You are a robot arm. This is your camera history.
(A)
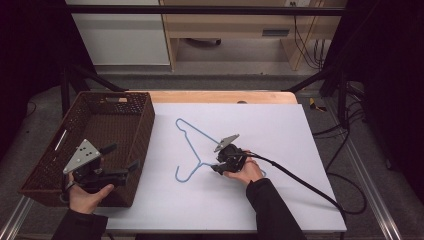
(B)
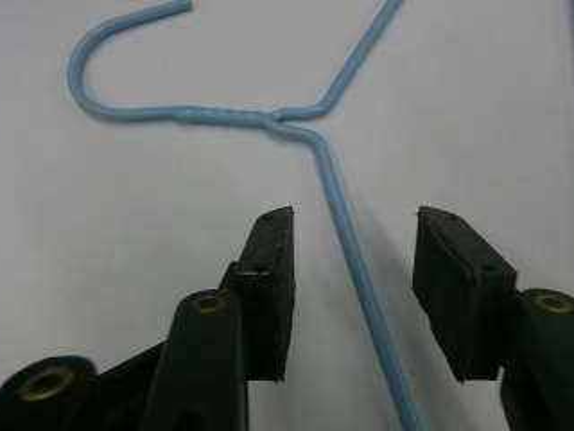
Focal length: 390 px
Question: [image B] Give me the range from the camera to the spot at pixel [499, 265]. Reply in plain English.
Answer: Its depth is about 0.070 metres.

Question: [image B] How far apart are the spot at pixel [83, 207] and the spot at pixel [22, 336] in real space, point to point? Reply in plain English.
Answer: Best guess: 0.043 metres.

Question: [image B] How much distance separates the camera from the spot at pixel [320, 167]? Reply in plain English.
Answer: Approximately 0.135 metres.

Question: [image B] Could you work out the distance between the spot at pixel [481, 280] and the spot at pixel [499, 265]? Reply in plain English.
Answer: I get 0.006 metres.

